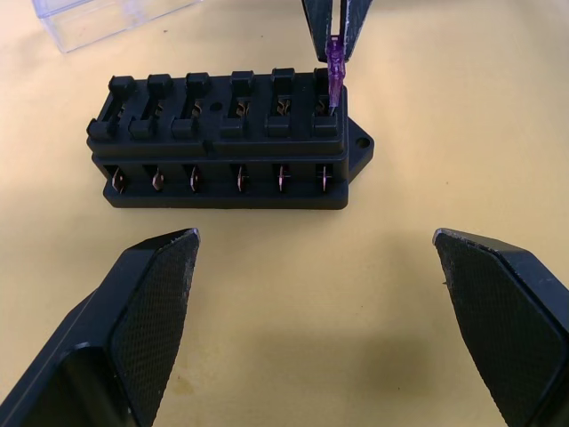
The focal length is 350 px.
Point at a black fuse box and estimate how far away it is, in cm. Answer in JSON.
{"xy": [240, 140], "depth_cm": 11.5}
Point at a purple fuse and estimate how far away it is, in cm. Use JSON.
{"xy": [334, 48], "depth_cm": 10.4}
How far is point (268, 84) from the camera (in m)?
0.13
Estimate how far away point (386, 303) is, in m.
0.11
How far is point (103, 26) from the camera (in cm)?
20.6
